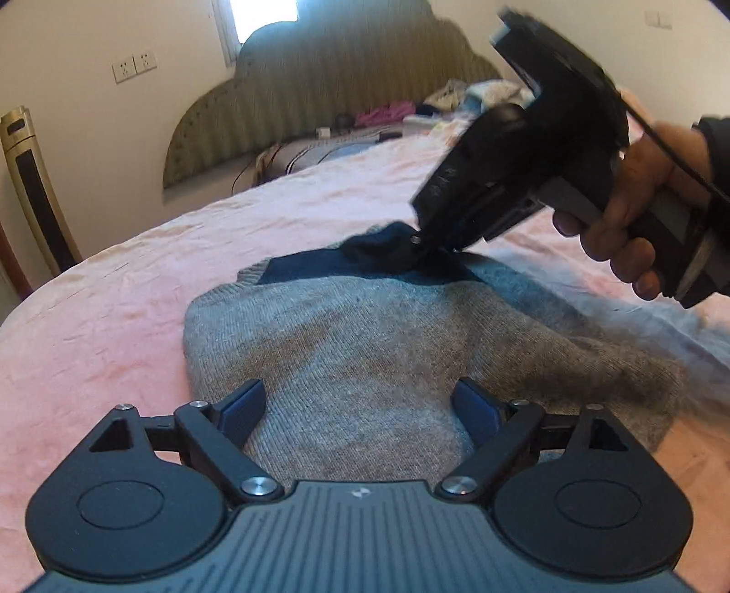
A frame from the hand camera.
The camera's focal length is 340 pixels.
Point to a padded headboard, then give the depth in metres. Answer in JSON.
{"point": [328, 87], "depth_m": 1.243}
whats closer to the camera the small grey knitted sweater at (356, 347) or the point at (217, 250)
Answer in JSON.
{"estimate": "small grey knitted sweater at (356, 347)"}
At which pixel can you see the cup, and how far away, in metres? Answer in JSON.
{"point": null, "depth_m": null}
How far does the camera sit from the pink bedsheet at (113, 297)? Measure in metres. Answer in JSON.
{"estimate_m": 0.326}
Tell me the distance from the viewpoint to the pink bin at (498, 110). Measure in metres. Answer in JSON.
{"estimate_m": null}
